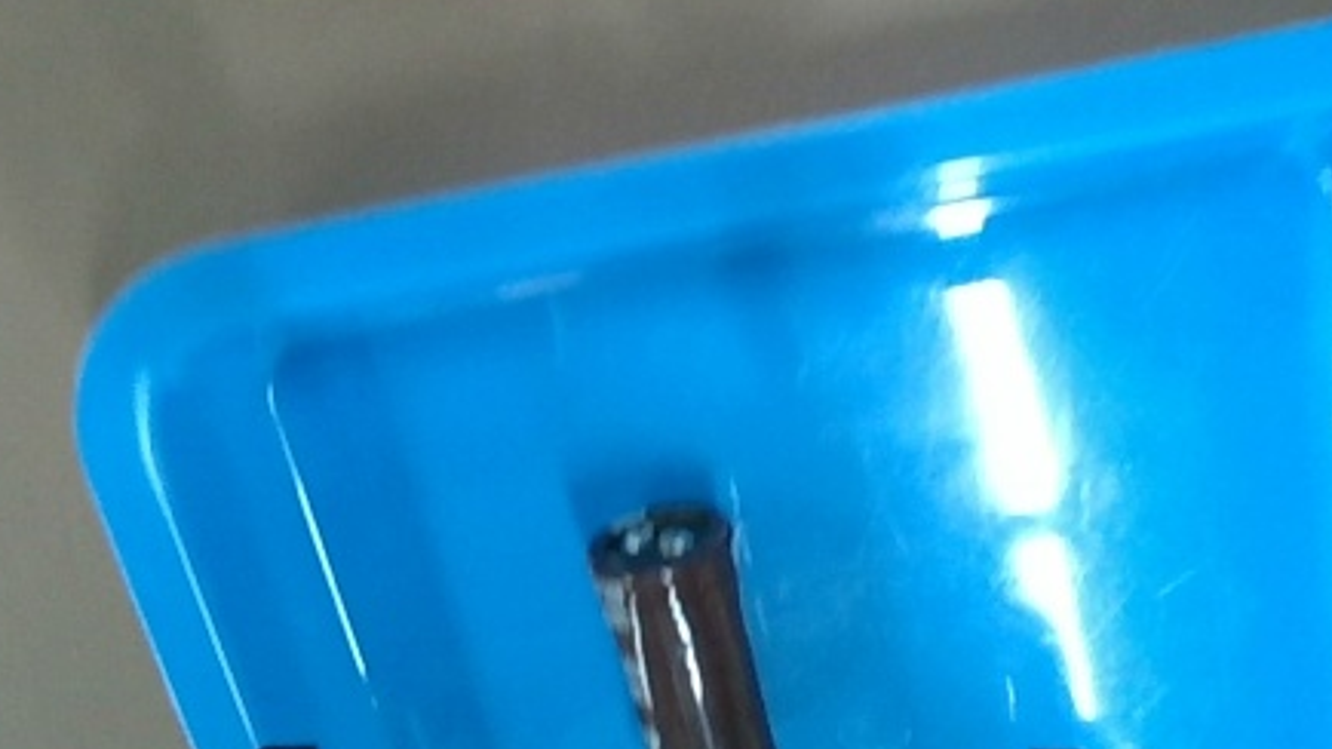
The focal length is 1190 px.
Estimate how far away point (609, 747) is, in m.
0.265
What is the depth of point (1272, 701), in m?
0.267
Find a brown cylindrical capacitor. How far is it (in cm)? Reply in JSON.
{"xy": [661, 566], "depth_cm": 22.5}
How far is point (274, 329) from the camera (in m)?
0.212
